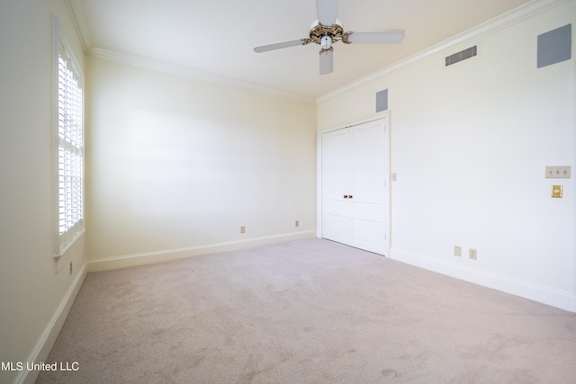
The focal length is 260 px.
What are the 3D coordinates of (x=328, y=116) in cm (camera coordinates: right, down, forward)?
(81, -152, 515)

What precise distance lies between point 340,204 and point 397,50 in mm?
2625

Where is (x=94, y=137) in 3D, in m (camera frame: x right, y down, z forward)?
(-2.49, -0.71, 3.30)

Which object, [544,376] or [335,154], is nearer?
[544,376]

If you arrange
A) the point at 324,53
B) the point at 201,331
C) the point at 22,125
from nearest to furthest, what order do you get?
the point at 22,125
the point at 201,331
the point at 324,53

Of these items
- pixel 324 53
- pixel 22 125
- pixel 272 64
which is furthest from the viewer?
pixel 272 64

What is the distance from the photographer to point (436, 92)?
131 inches

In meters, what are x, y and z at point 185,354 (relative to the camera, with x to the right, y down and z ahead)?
(-0.69, 1.11, 1.74)

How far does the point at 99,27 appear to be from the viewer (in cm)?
285

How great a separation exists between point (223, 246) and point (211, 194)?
0.90 m

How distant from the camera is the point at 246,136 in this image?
4.52 meters

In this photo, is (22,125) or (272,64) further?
(272,64)

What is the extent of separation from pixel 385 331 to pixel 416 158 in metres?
2.44

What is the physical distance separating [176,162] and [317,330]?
308 centimetres

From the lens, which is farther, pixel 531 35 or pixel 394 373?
pixel 531 35

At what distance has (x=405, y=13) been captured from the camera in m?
2.62

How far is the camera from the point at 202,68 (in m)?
3.88

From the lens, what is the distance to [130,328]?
2.05 metres

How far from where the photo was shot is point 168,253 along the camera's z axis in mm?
3814

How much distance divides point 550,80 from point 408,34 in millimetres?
1457

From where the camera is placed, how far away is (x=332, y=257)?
13.0 feet

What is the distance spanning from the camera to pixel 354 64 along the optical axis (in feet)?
12.2

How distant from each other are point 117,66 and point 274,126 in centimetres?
251
